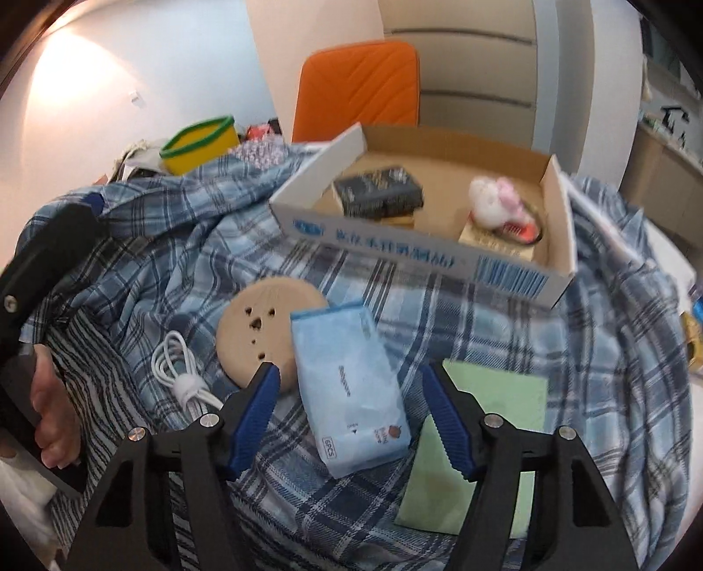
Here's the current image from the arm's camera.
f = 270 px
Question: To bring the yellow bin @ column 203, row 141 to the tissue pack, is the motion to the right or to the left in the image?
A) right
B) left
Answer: A) right

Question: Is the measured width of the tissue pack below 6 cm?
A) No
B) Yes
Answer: B) Yes

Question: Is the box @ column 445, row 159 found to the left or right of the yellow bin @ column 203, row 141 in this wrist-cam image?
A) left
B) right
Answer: B) right

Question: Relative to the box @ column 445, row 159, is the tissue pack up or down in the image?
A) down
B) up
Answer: A) down

